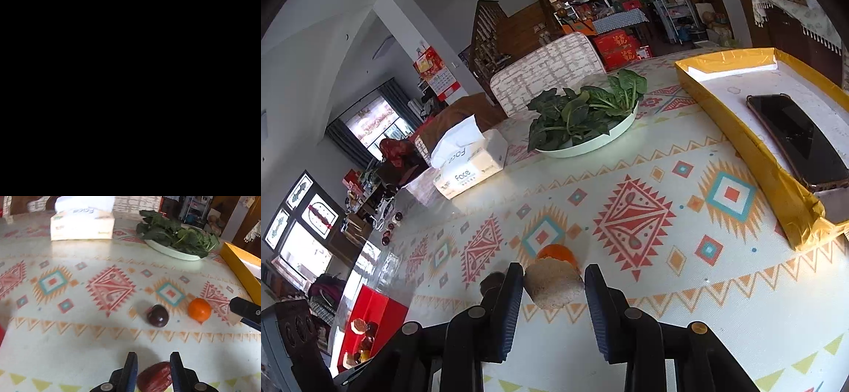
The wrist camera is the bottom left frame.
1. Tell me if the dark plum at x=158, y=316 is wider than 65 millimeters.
No
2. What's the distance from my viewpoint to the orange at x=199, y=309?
20.5 centimeters
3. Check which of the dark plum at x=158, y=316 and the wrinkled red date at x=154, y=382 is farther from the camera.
The dark plum
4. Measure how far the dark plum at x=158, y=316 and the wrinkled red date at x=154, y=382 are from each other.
7.7 centimeters
